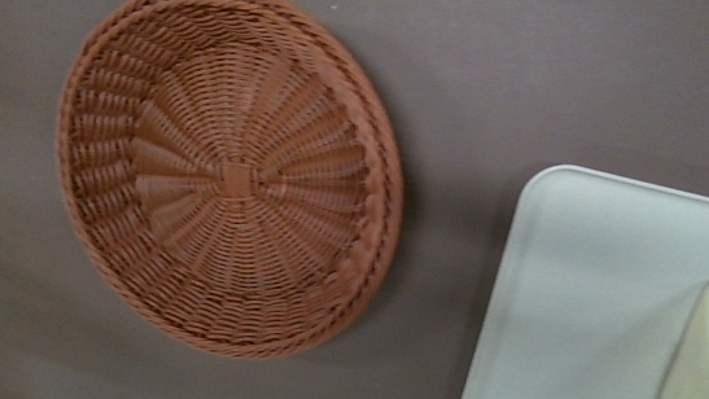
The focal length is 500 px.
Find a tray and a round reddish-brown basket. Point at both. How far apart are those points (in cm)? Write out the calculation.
Tray: at (611, 257), depth ≈ 39.6 cm
Round reddish-brown basket: at (231, 172), depth ≈ 42.8 cm
Difference across the image ≈ 31.9 cm
Depth difference = 42.8 - 39.6 = 3.2 cm
Total distance = sqrt(difference across the image^2 + depth difference^2) = sqrt(31.9^2 + 3.2^2) = 32.1 cm
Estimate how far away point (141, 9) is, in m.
0.360
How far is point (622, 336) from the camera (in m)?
0.412
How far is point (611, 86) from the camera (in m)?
0.363
